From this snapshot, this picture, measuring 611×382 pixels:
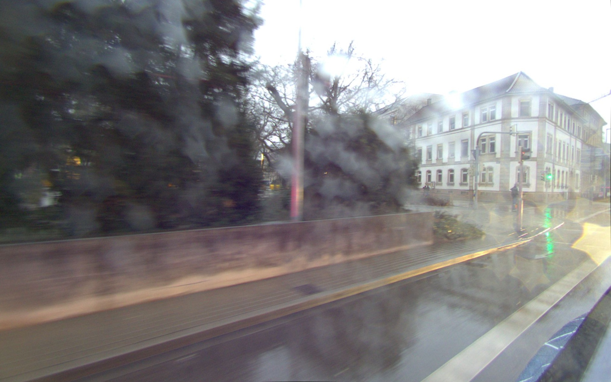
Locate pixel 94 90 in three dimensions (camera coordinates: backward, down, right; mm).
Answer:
(-4990, -1467, -3275)

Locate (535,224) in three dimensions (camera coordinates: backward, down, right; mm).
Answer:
(-13842, 1566, 10248)

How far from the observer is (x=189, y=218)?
5801 mm

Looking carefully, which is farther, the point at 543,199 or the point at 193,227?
the point at 543,199

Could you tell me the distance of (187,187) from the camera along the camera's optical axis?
5.79m

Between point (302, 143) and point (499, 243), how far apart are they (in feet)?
20.0

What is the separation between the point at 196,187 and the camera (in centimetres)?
600

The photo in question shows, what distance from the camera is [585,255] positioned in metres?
7.44

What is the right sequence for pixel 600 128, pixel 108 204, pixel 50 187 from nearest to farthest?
pixel 50 187
pixel 108 204
pixel 600 128

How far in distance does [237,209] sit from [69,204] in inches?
118

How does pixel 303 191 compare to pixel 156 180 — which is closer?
pixel 156 180

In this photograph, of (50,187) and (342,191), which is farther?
(342,191)

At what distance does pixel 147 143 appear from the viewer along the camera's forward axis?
547 cm

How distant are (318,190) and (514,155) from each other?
1482 inches

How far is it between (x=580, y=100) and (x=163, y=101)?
67.8 metres

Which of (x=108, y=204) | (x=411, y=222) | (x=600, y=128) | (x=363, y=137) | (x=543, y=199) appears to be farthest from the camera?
(x=600, y=128)

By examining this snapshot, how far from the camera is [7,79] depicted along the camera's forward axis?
16.0 ft

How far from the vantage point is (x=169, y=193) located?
5688 mm

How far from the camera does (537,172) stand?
3595 centimetres

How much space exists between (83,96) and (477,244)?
31.6ft

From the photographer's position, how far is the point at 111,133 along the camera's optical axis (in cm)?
523

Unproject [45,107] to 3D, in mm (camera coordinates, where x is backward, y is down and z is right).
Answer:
(-4609, -1128, -3735)

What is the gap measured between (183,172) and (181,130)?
72cm
